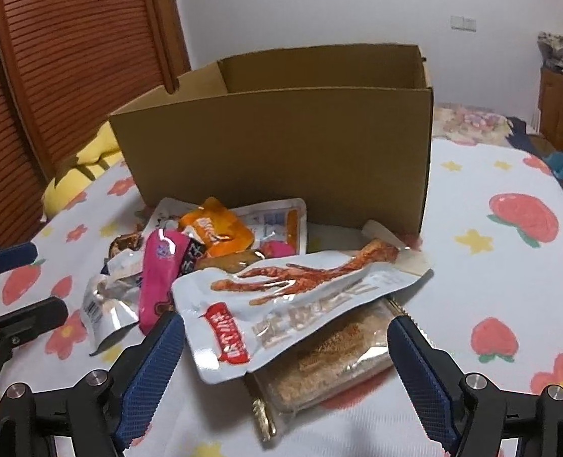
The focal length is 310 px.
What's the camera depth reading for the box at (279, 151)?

0.23 m

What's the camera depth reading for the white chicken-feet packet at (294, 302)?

0.16 m

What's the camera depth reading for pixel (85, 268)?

0.28 m

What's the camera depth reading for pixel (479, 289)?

0.19 m

